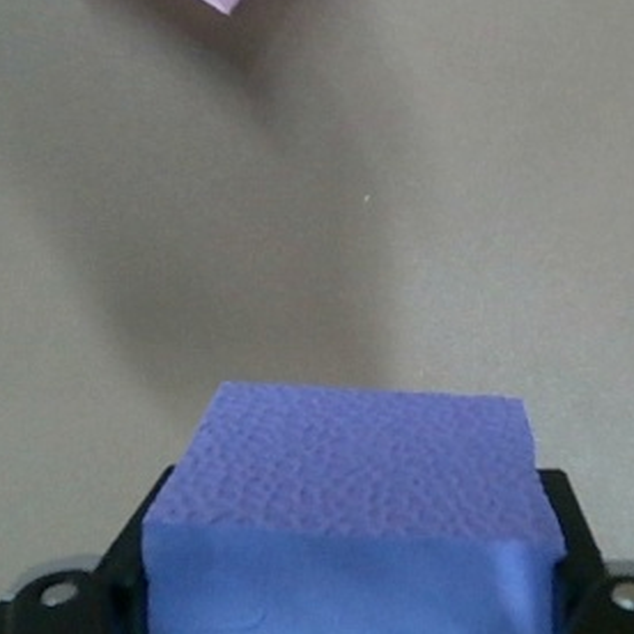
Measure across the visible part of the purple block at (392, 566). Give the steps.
True span: about 5.8 cm
Opposite edges: (143, 566), (554, 566)
Span in pixels = 554 - 143 = 411 px
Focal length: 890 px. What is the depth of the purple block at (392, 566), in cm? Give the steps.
Depth = focal length * true span / span in pixels = 890 * 5.8 / 411 = 12.6 cm
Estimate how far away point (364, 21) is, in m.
0.242
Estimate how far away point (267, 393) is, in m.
0.174
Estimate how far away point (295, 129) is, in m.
0.244
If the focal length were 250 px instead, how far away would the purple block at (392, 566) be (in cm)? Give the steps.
Depth = focal length * true span / span in pixels = 250 * 5.8 / 411 = 3.5 cm
